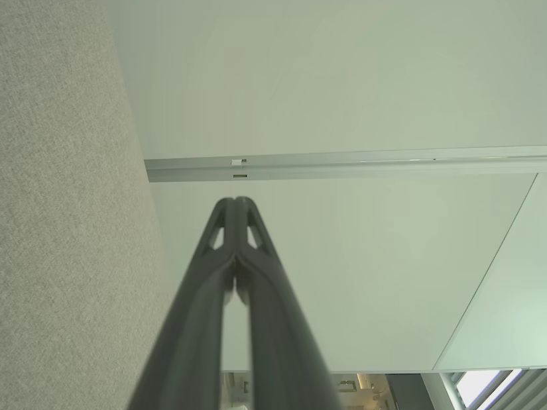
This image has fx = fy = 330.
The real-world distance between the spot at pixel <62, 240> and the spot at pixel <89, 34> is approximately 190 millimetres.
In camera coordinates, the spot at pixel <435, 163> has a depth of 785 millimetres.
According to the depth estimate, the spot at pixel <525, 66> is 656 millimetres from the camera.
